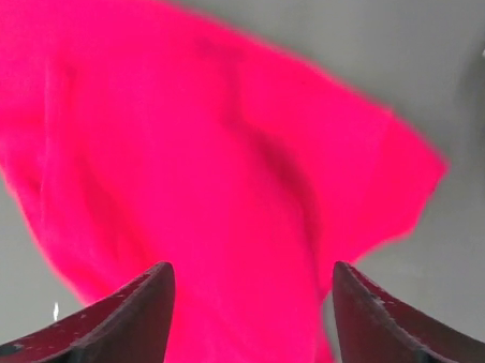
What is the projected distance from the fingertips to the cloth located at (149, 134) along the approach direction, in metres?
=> 0.100 metres.
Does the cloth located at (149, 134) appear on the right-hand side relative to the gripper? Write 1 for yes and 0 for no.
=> 0
